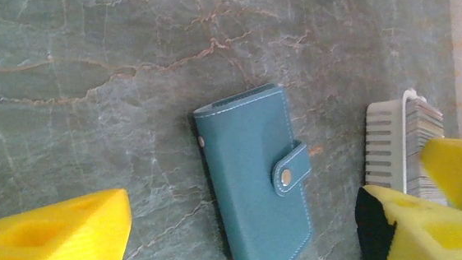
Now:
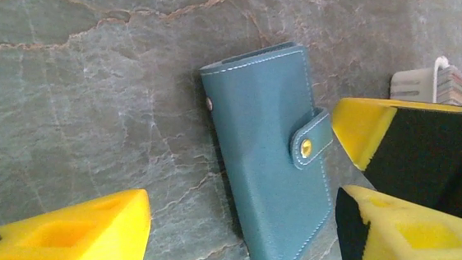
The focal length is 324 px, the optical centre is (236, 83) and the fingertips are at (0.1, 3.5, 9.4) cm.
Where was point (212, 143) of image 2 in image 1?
[204, 175]
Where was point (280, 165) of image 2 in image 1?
[263, 193]
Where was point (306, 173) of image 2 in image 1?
[287, 199]
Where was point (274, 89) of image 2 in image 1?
[257, 125]
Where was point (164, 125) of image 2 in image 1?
[164, 161]
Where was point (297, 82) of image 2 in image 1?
[278, 119]
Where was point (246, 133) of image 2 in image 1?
[233, 165]
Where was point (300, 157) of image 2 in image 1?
[281, 185]
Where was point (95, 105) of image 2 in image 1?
[107, 147]
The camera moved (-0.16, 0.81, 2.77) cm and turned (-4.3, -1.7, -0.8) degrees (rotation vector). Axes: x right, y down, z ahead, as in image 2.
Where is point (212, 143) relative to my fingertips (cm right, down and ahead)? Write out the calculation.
Same point in image 1: (204, 175)
Lens distortion: small
With the camera's turn undone = (204, 175) rotated by (4.3, 1.7, 0.8) degrees = (213, 149)
Disparity in y = 149 − 143 = 6 px, too small to triangulate
Estimated depth ≈ 15.3 cm
Right of the camera = (x − centre x) × depth ÷ focal length = (212 − 236) × 15.3 ÷ 324 = -1.1 cm
Down from the camera = (y − centre y) × depth ÷ focal length = (143 − 83) × 15.3 ÷ 324 = 2.8 cm
From the fingertips = (right, down, depth) − fingertips = (-1.1, 2.8, 15.3) − (0.1, 3.5, 9.4) = (-1.2, -0.7, 5.9) cm
Would the fingertips close on that exact spot? no
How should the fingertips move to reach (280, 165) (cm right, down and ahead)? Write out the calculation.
Same point in image 1: (263, 193)
Lens distortion: small
With the camera's turn undone = (263, 193) rotated by (4.3, 1.7, 0.8) degrees = (271, 167)
Disparity in x = 271 − 280 = -9 px, too small to triangulate
Estimated depth ≈ 15.6 cm
Right of the camera = (x − centre x) × depth ÷ focal length = (280 − 236) × 15.6 ÷ 324 = 2.1 cm
Down from the camera = (y − centre y) × depth ÷ focal length = (165 − 83) × 15.6 ÷ 324 = 3.9 cm
From the fingertips = (right, down, depth) − fingertips = (2.1, 3.9, 15.6) − (0.1, 3.5, 9.4) = (2.0, 0.4, 6.2) cm
Would the fingertips close on that exact spot? no
